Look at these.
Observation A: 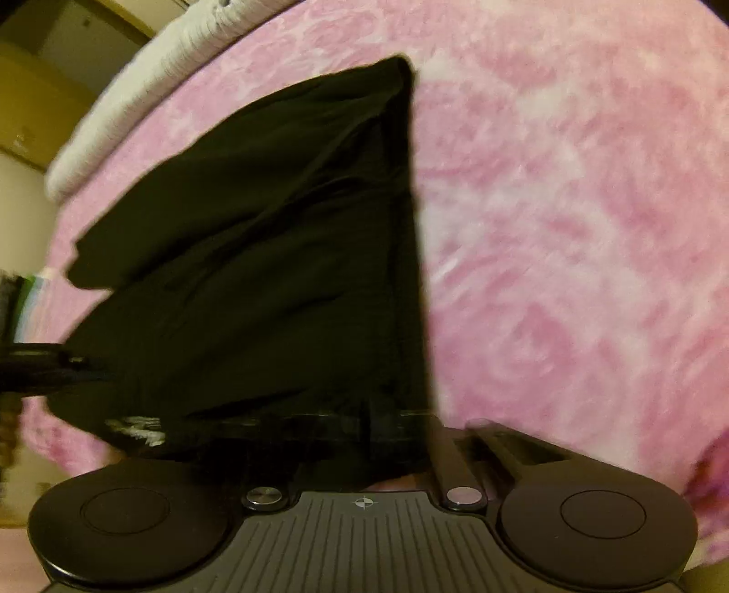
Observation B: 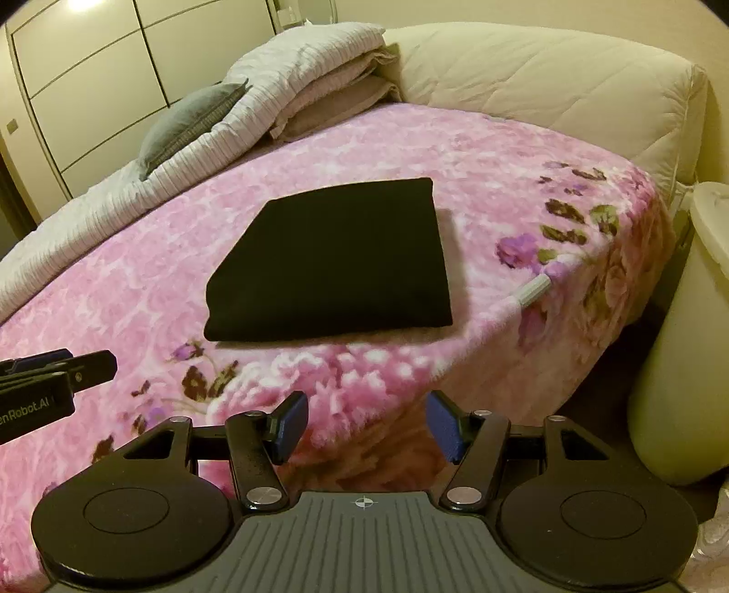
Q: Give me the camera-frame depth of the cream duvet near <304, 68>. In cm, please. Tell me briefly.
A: The depth is 72.5 cm.
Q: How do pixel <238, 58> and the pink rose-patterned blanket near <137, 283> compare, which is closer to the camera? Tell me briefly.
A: The pink rose-patterned blanket near <137, 283> is closest.
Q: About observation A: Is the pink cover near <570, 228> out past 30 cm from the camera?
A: Nope
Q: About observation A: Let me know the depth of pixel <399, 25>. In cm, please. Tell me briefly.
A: Pixel <399, 25> sits about 27.7 cm away.
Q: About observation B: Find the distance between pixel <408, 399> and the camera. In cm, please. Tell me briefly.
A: 26.5 cm.
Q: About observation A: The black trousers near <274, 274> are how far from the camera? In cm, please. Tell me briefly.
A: It's 19.0 cm away.
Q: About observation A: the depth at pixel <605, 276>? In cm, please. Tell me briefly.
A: 13.8 cm or so.
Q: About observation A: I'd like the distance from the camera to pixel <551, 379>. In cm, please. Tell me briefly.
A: Roughly 14.0 cm.
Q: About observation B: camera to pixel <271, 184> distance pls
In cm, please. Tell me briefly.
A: Maybe 64.4 cm.
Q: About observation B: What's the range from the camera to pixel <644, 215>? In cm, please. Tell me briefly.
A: I'd say 37.3 cm.
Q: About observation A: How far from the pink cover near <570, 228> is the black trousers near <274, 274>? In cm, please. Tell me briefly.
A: Around 16.9 cm.
